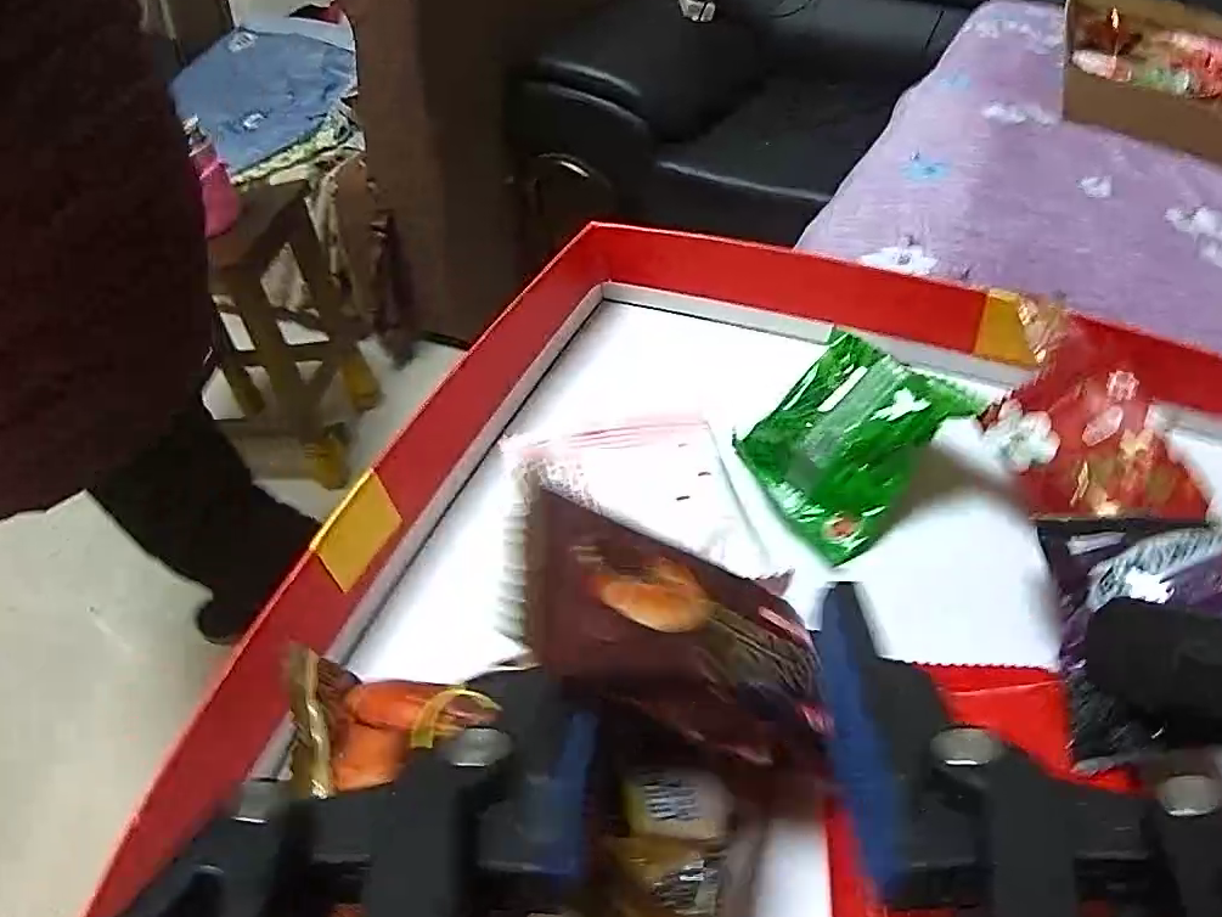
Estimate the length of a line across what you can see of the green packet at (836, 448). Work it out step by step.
Real size: about 4.9 cm
Opposite edges: (782, 516), (905, 365)
Size in pixels = sqrt((905 - 782)^2 + (516 - 365)^2) = 195 px
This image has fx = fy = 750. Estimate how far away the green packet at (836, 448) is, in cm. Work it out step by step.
Depth = focal length * real size / size in pixels = 750 * 4.9 / 195 = 18.8 cm
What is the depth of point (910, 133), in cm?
36.3
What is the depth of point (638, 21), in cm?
130.3
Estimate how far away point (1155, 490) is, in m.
0.154
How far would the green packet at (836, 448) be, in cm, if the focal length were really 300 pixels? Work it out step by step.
Depth = focal length * real size / size in pixels = 300 * 4.9 / 195 = 7.5 cm
